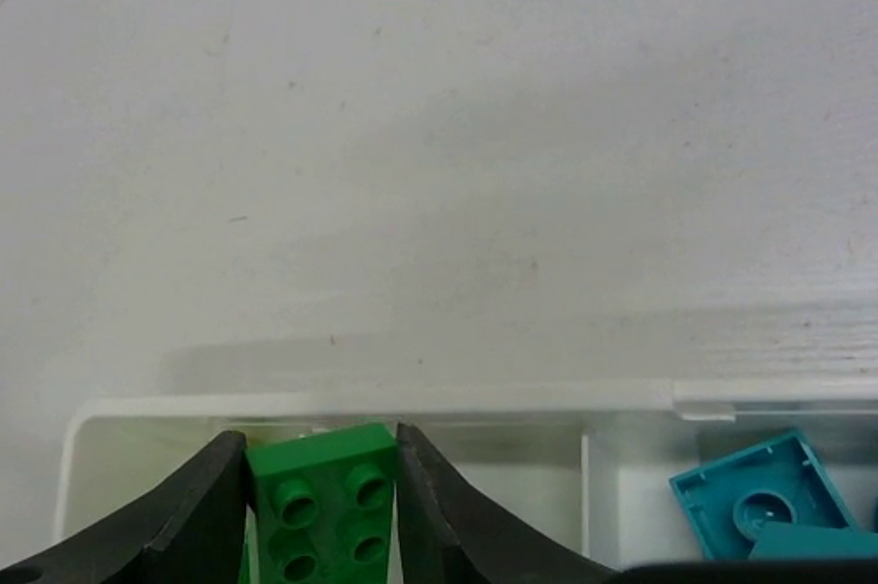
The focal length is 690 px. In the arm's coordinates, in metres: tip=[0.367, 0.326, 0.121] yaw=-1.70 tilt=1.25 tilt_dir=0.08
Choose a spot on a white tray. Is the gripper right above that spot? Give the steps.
White tray: at (482, 403)
Going straight down, the gripper lands at: (321, 444)
Gap right in the picture: about 0.025 m
Gap up in the picture: about 0.011 m
Picture right, in the arm's axes = (cos(yaw), sin(yaw)) = (cos(-1.70), sin(-1.70)) = (-0.129, -0.992)
Picture up, in the arm's axes = (-sin(yaw), cos(yaw)) = (0.992, -0.129)
Move = gap right * picture right + gap up * picture up = 0.025 * (-0.129, -0.992) + 0.011 * (0.992, -0.129) = (0.008, -0.026) m
New position = tip + move = (0.367, 0.326) + (0.008, -0.026) = (0.375, 0.300) m
Distance to move = sqrt(0.008^2 + (-0.026)^2) = 0.027 m
Lined up (within 0.02 m)? 0.027 >= 0.02, so no
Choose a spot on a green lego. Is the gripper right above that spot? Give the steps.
Green lego: at (334, 551)
Going straight down, the gripper lands at: (321, 444)
Gap right in the picture: about -0.002 m
Gap up in the picture: about -0.022 m
Picture right, in the arm's axes = (cos(yaw), sin(yaw)) = (cos(-1.70), sin(-1.70)) = (-0.129, -0.992)
Picture up, in the arm's axes = (-sin(yaw), cos(yaw)) = (0.992, -0.129)
Move = gap right * picture right + gap up * picture up = -0.002 * (-0.129, -0.992) + (-0.022) * (0.992, -0.129) = (-0.022, 0.005) m
New position = tip + move = (0.367, 0.326) + (-0.022, 0.005) = (0.345, 0.331) m
Distance to move = sqrt((-0.022)^2 + 0.005^2) = 0.023 m
Lined up (within 0.02 m)? 0.023 >= 0.02, so no
